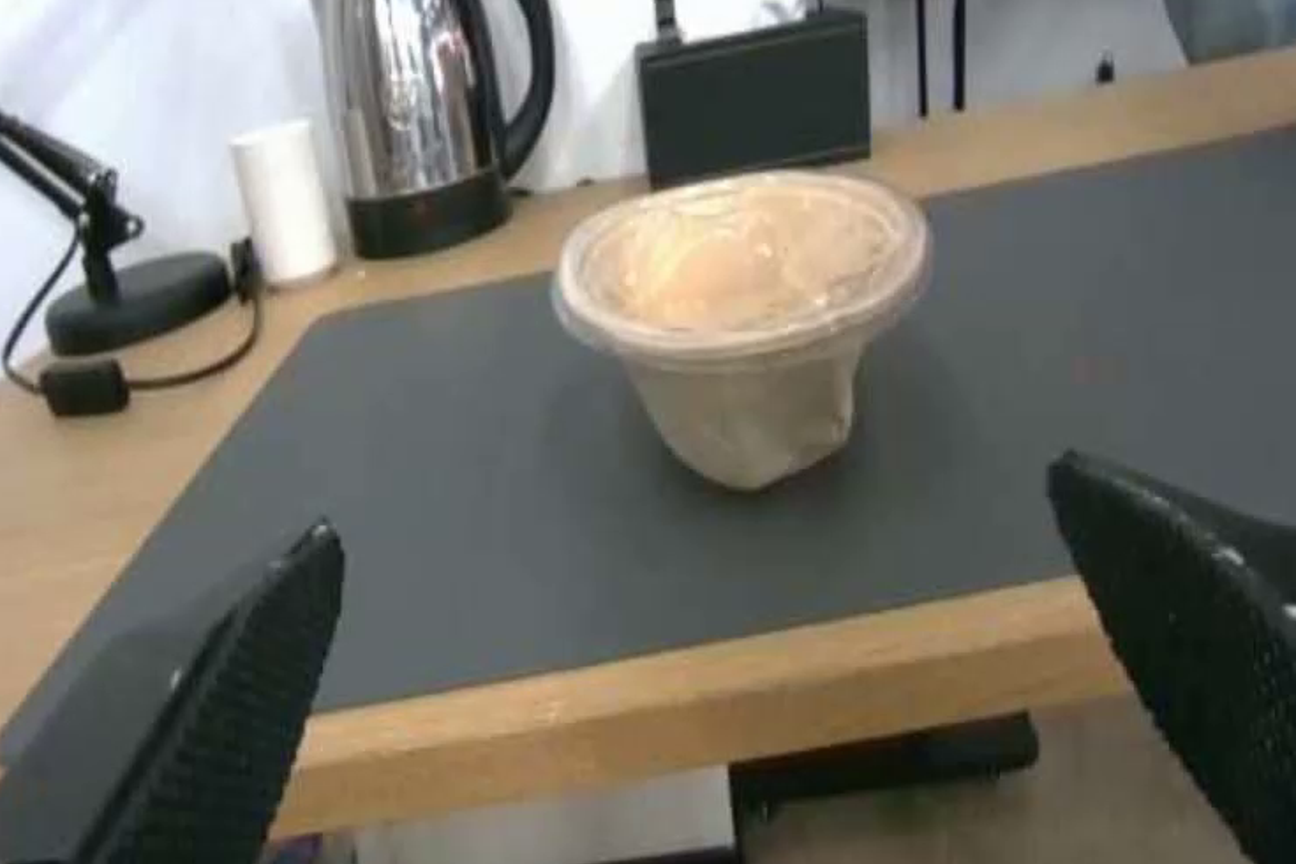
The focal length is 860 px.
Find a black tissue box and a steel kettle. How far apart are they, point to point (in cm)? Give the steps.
Black tissue box: at (780, 94), depth ~ 73.5 cm
Steel kettle: at (434, 150), depth ~ 72.5 cm
Gap in the image plane ~ 29.7 cm
Depth gap = 73.5 - 72.5 = 1.0 cm
Straight-line distance = sqrt(gap in the image plane**2 + depth gap**2) = sqrt(29.7**2 + 1.0**2) = 29.7 cm
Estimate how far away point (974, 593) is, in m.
0.27
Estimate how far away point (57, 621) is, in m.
0.36
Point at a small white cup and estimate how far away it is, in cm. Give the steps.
Position in the image: (275, 159)
Opposite edges: (246, 213), (325, 195)
Size in pixels = sqrt((325 - 246)**2 + (213 - 195)**2) = 81 px
Actual size ~ 6.4 cm
Distance from the camera = focal length * actual size / size in pixels = 860 * 6.4 / 81 = 68.0 cm
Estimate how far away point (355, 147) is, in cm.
72.6
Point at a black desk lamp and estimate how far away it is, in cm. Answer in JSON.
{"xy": [140, 300], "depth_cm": 67.7}
